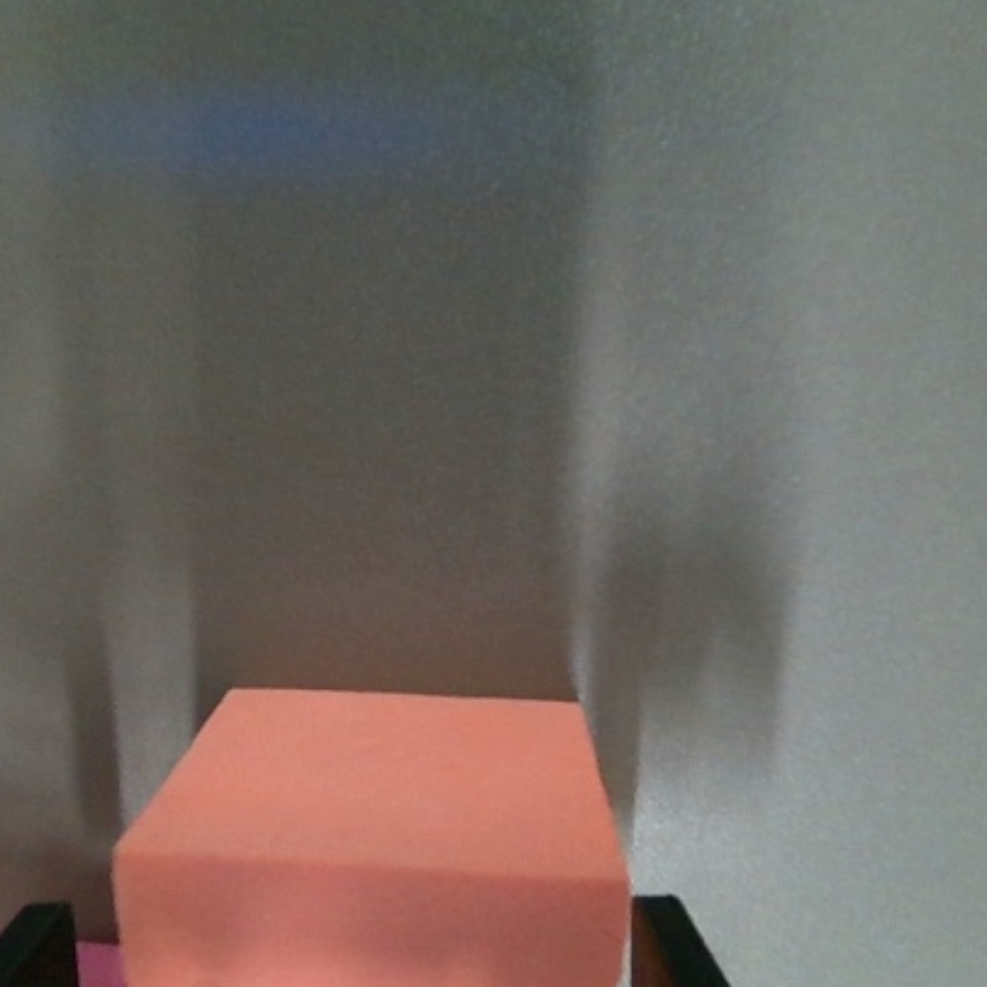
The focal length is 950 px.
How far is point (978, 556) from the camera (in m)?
0.155
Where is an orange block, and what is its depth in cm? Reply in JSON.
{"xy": [371, 885], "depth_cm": 11.1}
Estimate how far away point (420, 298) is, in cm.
15.3
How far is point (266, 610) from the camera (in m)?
0.166
